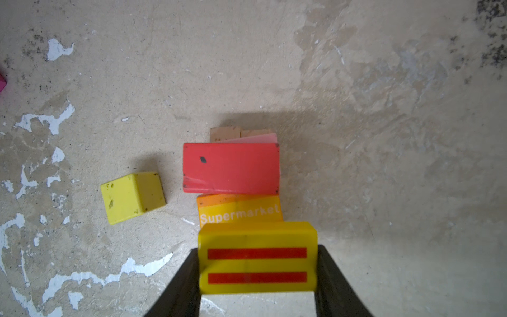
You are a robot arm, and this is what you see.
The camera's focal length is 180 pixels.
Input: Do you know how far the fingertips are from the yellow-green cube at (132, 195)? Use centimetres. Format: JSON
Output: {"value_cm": 9.7}
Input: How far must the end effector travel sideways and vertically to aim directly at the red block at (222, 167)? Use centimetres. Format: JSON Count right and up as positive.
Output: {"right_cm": -1.7, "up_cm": 3.2}
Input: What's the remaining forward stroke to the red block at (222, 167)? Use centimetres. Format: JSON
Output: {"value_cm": 3.5}
